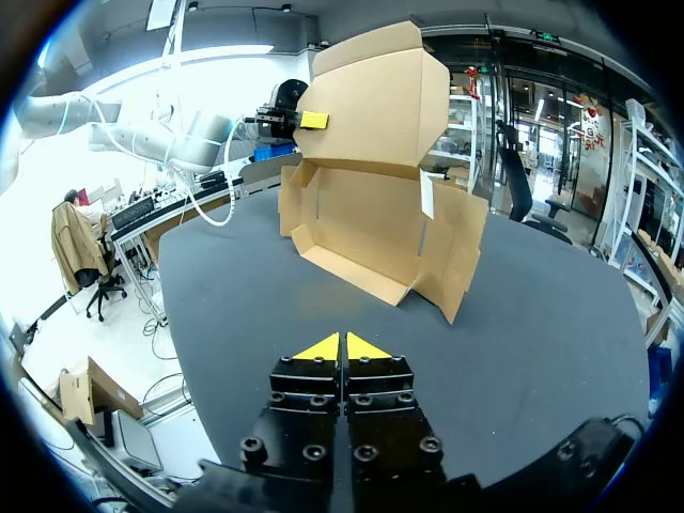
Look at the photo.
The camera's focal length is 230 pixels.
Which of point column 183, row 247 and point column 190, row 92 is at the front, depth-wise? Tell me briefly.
Point column 183, row 247 is closer to the camera.
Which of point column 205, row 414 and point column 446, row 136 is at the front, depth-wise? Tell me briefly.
Point column 205, row 414 is closer to the camera.
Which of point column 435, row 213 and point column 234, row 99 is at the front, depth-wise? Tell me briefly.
Point column 435, row 213 is closer to the camera.
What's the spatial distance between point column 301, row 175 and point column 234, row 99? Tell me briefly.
Roughly 133.1 inches in a straight line.
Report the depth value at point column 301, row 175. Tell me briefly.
13.4 inches or so.
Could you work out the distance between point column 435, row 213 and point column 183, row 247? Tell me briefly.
~21.3 inches
